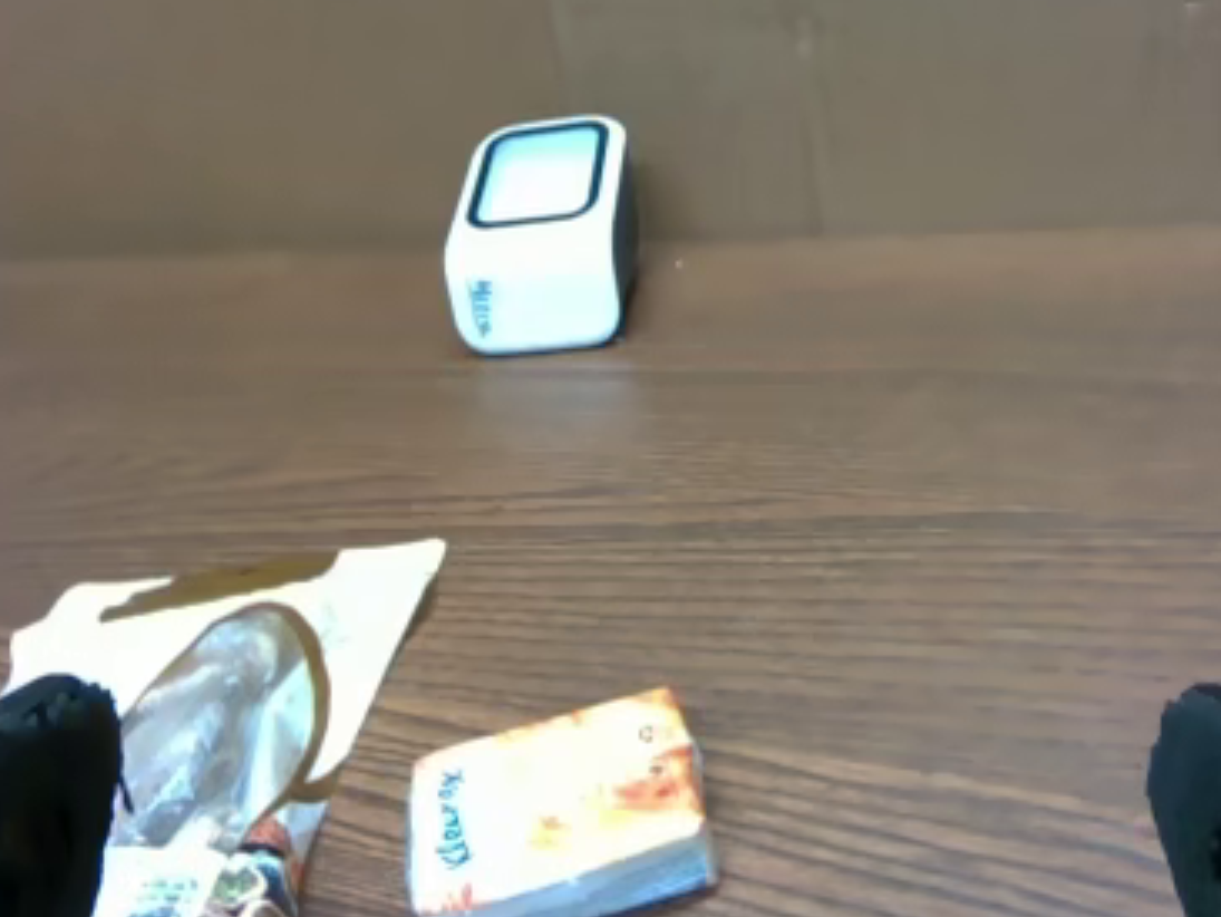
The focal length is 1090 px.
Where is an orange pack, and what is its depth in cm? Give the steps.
Position in the image: (570, 811)
Edge pixels: (406, 864), (700, 784)
Apparent span = √((700 - 406)² + (864 - 784)²) = 305 px
Physical span ≈ 7.7 cm
Depth = focal length × physical span / apparent span = 1090 × 7.7 / 305 = 27.5 cm
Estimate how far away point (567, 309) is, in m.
0.56
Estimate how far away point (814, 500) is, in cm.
42.4
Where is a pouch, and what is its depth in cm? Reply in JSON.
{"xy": [219, 711], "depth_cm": 36.4}
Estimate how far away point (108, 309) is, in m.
0.77
